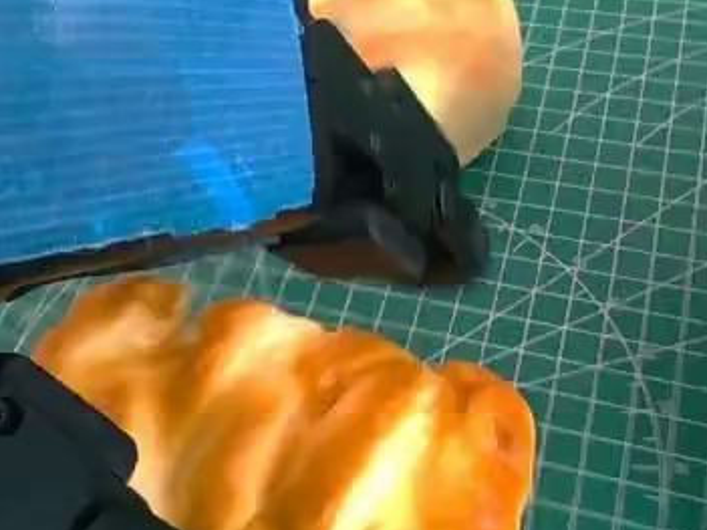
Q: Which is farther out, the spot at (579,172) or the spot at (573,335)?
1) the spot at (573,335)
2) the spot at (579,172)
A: 2
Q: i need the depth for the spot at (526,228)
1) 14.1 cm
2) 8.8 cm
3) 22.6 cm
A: 3
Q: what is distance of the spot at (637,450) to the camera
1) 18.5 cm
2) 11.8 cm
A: 1
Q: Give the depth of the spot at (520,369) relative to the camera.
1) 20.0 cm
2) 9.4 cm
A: 1
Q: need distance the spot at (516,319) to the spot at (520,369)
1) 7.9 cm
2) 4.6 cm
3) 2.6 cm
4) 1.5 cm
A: 4
